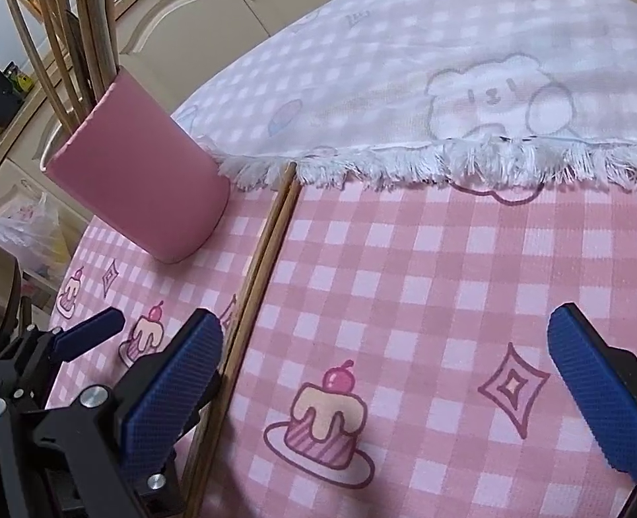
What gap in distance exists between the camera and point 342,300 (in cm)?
18.4

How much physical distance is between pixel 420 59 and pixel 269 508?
258mm

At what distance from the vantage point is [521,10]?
0.197 meters

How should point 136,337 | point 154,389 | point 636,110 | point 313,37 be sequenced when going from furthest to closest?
point 313,37
point 136,337
point 636,110
point 154,389

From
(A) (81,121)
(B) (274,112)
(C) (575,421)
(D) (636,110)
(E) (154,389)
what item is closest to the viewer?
(E) (154,389)

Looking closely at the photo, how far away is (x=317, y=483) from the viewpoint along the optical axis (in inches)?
5.95

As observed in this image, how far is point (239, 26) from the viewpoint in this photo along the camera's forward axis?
3.433 ft

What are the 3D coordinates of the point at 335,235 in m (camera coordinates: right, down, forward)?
(0.008, -0.012, 0.202)

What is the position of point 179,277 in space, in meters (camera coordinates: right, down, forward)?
(-0.091, 0.014, 0.256)

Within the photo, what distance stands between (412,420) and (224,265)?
0.141 m

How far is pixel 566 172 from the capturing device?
0.468 ft

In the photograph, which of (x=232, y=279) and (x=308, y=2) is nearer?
(x=232, y=279)

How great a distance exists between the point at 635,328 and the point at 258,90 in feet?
0.993

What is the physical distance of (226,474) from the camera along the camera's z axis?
175mm

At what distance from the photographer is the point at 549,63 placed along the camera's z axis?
170 mm

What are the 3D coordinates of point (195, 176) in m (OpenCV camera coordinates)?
(-0.078, -0.049, 0.242)

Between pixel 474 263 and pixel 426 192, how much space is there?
0.045m

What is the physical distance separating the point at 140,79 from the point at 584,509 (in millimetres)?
1253

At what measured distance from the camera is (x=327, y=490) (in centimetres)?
14.8

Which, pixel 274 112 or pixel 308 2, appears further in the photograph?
pixel 308 2

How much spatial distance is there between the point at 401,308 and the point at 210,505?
13.7cm

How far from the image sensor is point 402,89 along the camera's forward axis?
219 mm

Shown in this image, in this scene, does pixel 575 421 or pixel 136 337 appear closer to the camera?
pixel 575 421
